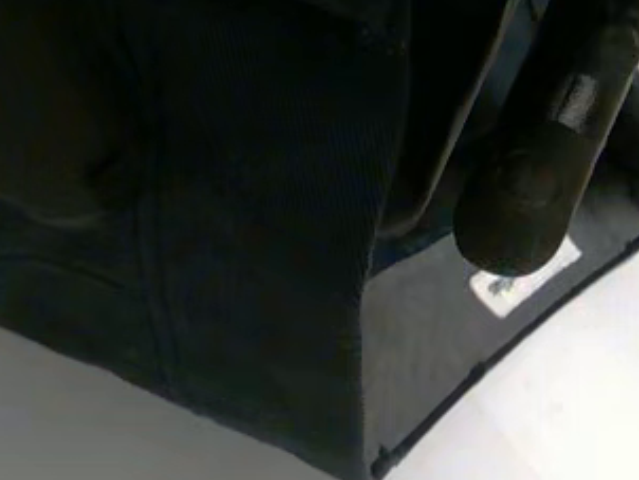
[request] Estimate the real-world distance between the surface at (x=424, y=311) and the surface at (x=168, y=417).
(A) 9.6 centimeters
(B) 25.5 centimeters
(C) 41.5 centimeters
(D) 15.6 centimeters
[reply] A
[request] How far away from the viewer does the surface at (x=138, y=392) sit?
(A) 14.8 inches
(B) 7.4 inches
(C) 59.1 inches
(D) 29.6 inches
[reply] B
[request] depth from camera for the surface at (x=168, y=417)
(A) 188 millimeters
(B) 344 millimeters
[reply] A
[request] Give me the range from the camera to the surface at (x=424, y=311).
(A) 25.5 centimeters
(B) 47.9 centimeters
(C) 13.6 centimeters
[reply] A
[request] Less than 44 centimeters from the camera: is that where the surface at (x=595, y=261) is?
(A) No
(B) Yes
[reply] B
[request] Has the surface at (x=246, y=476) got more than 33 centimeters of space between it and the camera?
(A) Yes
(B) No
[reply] B
